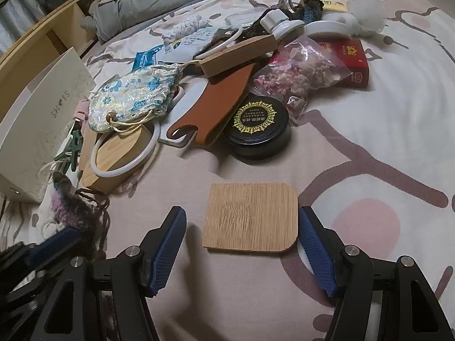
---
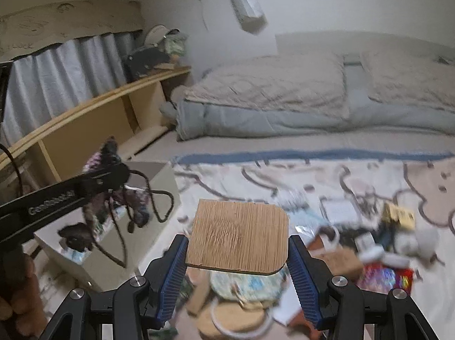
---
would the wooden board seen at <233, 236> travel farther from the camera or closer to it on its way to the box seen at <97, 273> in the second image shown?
farther
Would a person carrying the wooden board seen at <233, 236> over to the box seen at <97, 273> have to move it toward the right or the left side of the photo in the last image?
left
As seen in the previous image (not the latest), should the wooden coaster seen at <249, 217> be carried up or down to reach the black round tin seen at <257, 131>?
up
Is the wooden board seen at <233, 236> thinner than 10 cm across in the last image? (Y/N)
Y
